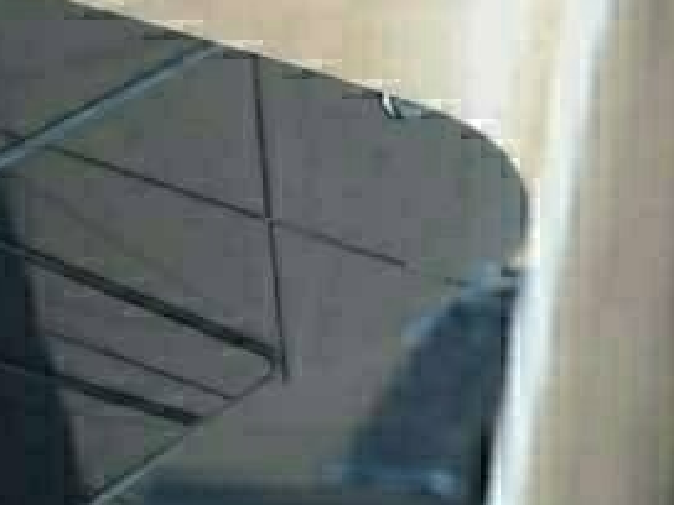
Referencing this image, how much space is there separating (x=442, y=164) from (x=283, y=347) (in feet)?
1.04

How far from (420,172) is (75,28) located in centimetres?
29.2

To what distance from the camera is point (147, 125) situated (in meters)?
1.32

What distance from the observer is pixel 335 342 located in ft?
4.75

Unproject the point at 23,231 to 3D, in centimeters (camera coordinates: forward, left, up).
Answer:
(149.4, 28.4, 2.0)

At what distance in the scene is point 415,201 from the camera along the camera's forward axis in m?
1.27

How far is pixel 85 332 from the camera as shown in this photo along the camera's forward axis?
155.9cm

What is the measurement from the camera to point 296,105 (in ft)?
4.05

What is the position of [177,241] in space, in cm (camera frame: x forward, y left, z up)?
(141.8, 13.8, 1.0)

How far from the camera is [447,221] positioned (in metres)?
1.27

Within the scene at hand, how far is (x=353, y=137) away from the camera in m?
1.24

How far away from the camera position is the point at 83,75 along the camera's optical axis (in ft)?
4.28

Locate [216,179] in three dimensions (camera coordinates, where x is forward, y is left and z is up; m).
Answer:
(1.338, 0.098, 0.061)

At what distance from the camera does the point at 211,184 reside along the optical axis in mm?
1346
